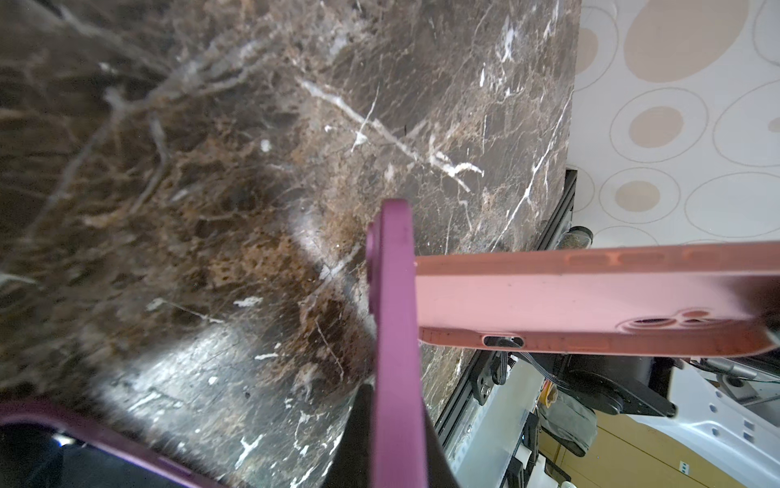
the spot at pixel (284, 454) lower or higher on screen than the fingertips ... lower
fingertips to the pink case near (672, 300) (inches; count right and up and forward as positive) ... [4.2, 1.0, 0.7]
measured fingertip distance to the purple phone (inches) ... 3.5
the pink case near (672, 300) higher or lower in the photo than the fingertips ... higher
